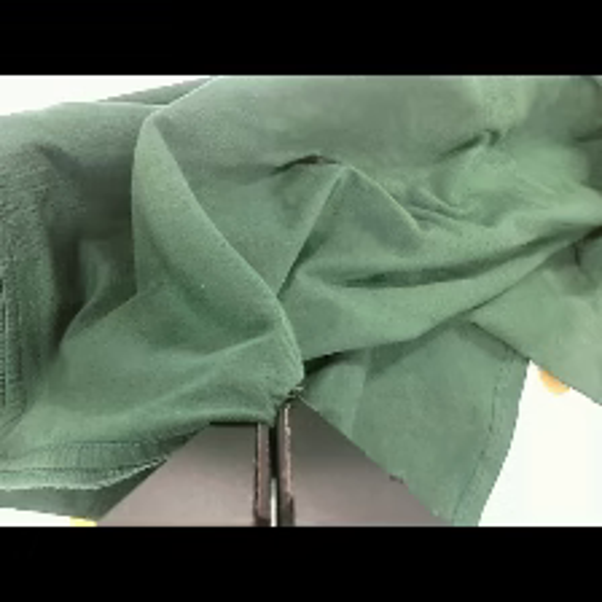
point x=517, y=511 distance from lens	42.4 centimeters
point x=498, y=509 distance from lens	41.5 centimeters
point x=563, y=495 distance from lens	44.9 centimeters
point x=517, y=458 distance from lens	42.7 centimeters
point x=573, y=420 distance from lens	45.7 centimeters
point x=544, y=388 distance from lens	44.1 centimeters
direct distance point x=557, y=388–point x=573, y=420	3.0 centimeters
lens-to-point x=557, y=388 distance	44.8 centimeters
